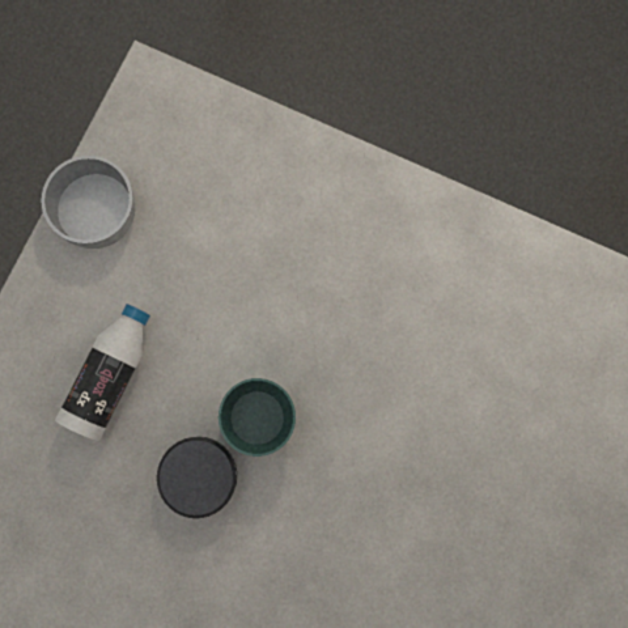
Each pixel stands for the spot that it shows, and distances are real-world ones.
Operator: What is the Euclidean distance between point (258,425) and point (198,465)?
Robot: 3.2 in.
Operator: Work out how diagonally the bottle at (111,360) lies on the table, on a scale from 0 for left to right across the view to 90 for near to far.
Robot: 65 degrees.
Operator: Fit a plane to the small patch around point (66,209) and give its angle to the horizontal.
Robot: 1 degree.
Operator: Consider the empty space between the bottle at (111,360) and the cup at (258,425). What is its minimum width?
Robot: 4.1 in.
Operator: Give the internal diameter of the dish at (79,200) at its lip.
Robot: 3.7 in.
